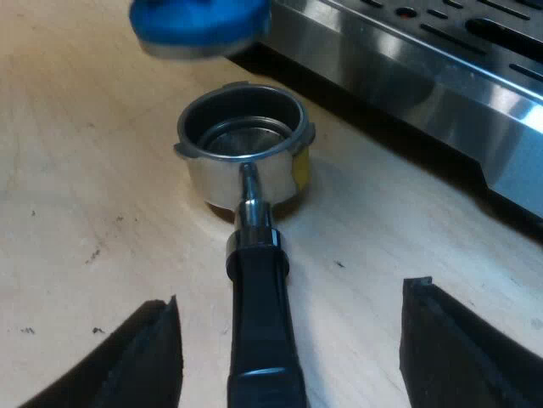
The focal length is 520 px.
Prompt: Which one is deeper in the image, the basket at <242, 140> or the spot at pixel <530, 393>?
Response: The basket at <242, 140>

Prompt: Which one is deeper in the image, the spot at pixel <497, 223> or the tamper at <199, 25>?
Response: The spot at pixel <497, 223>

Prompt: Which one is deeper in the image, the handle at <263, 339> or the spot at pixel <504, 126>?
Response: The spot at pixel <504, 126>

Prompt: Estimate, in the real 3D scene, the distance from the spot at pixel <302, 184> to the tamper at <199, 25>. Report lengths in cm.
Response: 9.3 centimeters

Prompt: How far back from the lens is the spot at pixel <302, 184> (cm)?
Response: 24.1 centimeters

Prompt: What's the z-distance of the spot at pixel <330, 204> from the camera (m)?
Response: 0.257 meters

